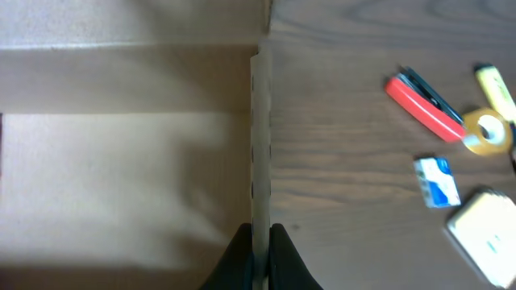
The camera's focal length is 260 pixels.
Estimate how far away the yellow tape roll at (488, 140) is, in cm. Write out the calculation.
Physical span ≈ 5.8 cm
Edges: (487, 108), (487, 155)
Span in the image = 155 - 108 = 47 px
Depth = focal length · physical span / span in the image = 260 · 5.8 / 47 = 32.1 cm
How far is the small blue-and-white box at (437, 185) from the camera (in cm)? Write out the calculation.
Physical span ≈ 5.4 cm
Edges: (429, 158), (444, 206)
Span in the image = √((444 - 429)² + (206 - 158)²) = 50 px
Depth = focal length · physical span / span in the image = 260 · 5.4 / 50 = 28.1 cm
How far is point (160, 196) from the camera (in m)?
0.178
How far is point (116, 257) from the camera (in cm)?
17.7
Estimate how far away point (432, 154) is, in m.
0.312
